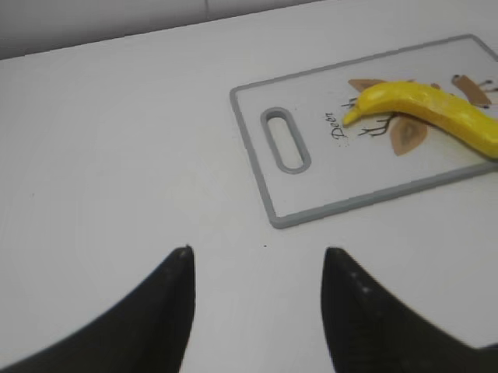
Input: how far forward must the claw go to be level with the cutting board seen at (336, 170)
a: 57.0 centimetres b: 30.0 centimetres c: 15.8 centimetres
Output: b
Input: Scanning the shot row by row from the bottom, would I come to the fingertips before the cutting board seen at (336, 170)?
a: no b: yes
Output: b
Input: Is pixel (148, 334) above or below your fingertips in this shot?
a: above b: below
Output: b
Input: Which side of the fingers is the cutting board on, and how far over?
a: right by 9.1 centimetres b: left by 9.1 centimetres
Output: a
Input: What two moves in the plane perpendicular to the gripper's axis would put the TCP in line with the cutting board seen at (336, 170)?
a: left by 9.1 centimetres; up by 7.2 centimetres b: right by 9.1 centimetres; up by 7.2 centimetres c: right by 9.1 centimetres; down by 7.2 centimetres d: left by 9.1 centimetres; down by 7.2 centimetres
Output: c
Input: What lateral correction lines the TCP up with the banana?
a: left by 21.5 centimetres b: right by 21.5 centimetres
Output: b
